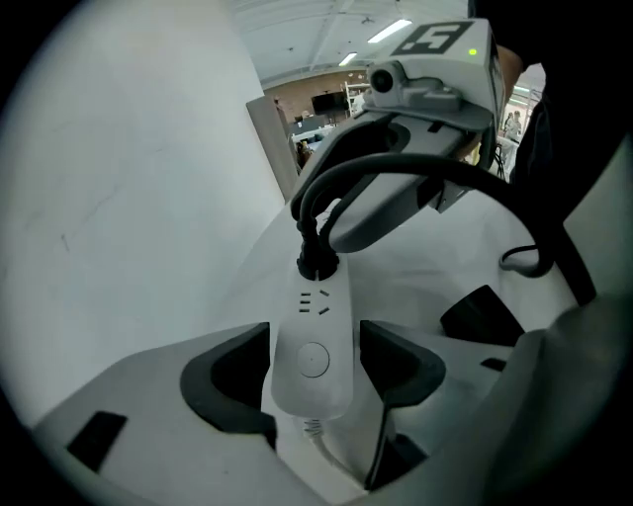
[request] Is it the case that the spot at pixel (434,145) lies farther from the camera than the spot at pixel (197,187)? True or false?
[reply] False
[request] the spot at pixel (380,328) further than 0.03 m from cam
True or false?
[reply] True
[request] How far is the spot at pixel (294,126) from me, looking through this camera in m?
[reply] 2.741
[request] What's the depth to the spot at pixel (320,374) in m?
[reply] 0.071
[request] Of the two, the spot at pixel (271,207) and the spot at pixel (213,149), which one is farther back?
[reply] spot at pixel (271,207)
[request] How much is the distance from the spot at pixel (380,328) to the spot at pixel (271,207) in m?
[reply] 0.696
